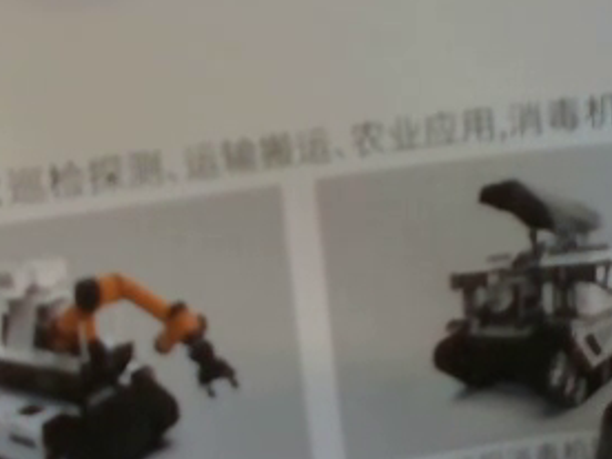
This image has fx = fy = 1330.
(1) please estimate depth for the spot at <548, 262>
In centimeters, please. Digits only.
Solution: 11.6
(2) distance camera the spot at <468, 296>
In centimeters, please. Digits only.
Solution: 11.4
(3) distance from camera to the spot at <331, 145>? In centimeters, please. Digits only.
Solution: 11.0
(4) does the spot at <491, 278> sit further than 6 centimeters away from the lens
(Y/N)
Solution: Y
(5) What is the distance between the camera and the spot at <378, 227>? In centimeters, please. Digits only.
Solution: 11.1
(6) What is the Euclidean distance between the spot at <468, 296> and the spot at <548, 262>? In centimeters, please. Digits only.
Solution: 0.8
